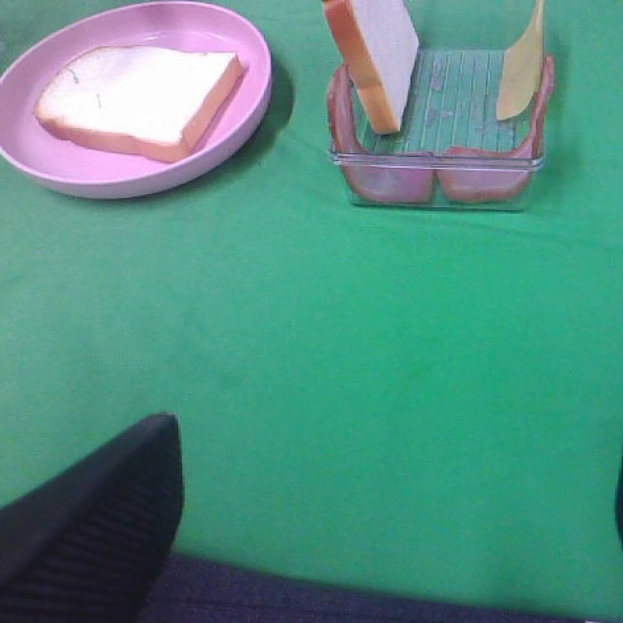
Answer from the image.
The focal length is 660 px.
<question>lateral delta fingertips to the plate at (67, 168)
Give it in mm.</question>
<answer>232 millimeters to the left, more or less.</answer>
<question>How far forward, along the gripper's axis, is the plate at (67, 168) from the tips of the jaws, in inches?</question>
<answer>Still 14.9 inches.</answer>
